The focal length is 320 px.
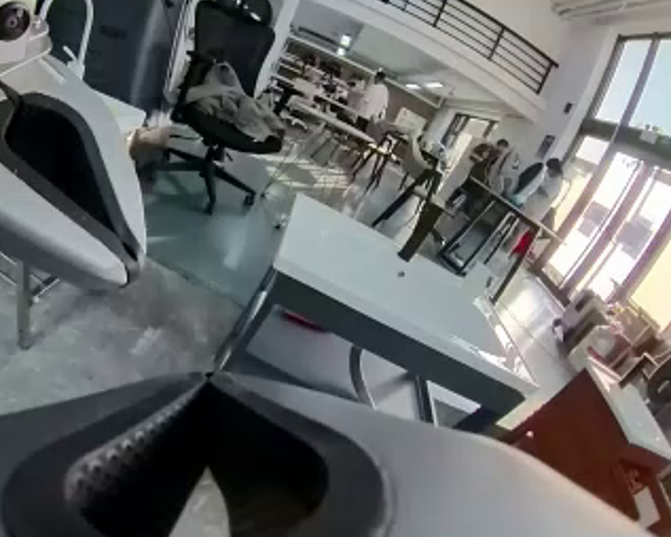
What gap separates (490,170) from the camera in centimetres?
270.2

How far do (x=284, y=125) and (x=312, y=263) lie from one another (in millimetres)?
1255

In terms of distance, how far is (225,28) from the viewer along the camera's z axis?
4.510 ft

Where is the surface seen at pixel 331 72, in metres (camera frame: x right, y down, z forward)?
(0.130, -3.745, 5.690)

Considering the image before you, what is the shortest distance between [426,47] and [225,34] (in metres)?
5.459

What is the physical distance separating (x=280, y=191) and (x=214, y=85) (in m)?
1.037

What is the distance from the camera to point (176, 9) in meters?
1.005

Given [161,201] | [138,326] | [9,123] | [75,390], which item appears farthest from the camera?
[161,201]

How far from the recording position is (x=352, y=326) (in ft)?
2.242

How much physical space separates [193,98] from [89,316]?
3.802 ft

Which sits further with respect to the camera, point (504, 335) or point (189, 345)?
point (189, 345)

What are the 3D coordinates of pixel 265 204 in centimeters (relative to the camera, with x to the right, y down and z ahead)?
(-44.6, -42.4, 206.0)

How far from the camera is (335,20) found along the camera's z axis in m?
5.282

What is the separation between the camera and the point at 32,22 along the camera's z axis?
6.9 centimetres

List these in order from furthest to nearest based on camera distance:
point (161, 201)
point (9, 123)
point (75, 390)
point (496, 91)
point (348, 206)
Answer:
point (496, 91) → point (348, 206) → point (161, 201) → point (75, 390) → point (9, 123)

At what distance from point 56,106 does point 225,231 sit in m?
1.533

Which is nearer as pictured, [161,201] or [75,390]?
[75,390]

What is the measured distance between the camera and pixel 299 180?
283.0 cm

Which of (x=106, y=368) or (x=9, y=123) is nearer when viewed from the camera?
(x=9, y=123)

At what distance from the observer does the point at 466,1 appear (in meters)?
4.944

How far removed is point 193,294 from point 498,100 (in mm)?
7181

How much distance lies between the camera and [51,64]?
3.54 inches

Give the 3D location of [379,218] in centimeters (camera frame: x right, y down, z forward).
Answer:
(37.7, -40.5, 275.9)
